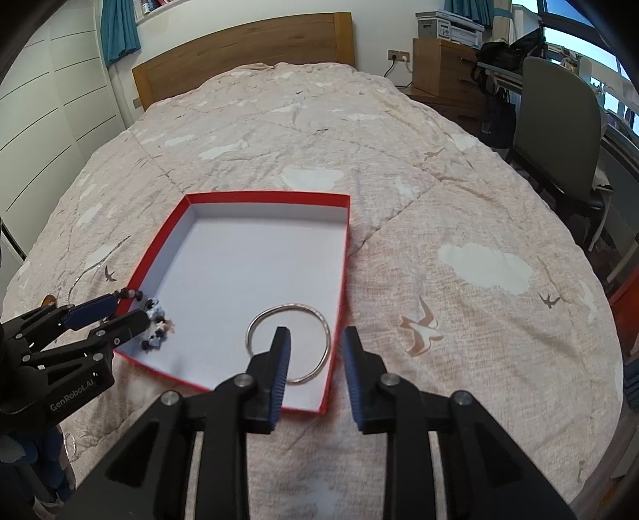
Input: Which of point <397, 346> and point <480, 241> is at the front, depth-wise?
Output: point <397, 346>
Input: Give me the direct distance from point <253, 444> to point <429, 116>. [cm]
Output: 69.4
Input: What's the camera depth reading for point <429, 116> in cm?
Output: 47.8
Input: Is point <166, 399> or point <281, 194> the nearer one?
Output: point <166, 399>
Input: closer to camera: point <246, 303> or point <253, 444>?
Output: point <253, 444>
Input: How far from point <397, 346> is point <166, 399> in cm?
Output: 16.3
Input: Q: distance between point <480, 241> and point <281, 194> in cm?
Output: 22.9
